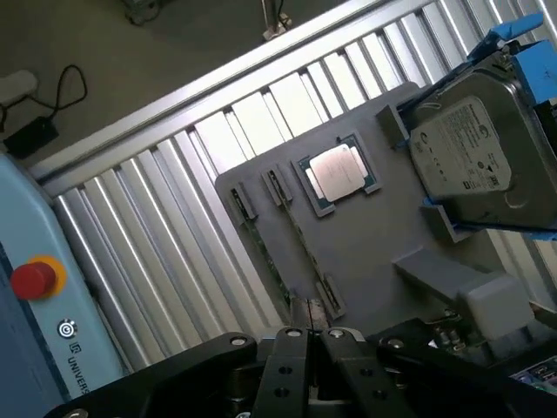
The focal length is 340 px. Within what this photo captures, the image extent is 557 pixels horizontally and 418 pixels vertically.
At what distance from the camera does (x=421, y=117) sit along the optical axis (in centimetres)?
25.8

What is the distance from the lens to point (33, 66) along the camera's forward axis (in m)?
1.204

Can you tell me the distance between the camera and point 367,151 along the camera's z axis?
313mm

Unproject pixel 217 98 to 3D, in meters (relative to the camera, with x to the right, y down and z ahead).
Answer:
(-0.058, -0.109, 0.326)

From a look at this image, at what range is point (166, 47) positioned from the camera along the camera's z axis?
117.8cm

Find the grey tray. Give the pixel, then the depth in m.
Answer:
(375, 252), 0.316 m

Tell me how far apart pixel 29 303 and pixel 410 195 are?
35.0cm

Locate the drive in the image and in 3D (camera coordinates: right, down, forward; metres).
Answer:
[474,156], at (0.126, -0.036, 0.217)

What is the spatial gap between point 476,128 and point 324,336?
165 mm

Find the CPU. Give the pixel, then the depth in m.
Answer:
(337, 171), 0.301 m

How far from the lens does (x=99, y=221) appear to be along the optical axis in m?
0.334

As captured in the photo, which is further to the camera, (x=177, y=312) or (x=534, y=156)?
(x=177, y=312)

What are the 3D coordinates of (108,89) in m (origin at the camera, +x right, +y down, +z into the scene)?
(-0.595, -0.435, 1.194)

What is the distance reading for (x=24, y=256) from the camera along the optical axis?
0.954ft

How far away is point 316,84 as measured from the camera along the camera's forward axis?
0.322 meters

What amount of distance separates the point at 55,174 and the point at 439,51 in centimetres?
39.0

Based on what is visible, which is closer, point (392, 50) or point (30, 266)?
point (30, 266)

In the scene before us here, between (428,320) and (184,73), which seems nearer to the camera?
(428,320)

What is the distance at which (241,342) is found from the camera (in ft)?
0.343

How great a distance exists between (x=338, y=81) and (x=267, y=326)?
242 mm

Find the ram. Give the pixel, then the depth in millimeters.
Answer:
[265,254], 319 millimeters
